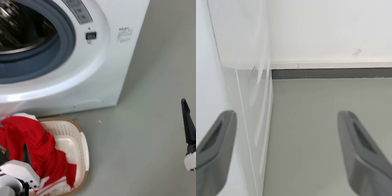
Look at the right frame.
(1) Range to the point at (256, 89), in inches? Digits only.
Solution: 20.1
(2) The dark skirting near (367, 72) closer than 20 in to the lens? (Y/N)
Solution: N.
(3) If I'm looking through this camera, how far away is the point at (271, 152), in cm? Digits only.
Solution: 70.0
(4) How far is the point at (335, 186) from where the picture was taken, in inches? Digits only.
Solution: 24.1
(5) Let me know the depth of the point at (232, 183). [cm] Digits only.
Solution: 39.4
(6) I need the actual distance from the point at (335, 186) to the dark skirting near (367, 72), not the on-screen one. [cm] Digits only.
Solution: 48.3
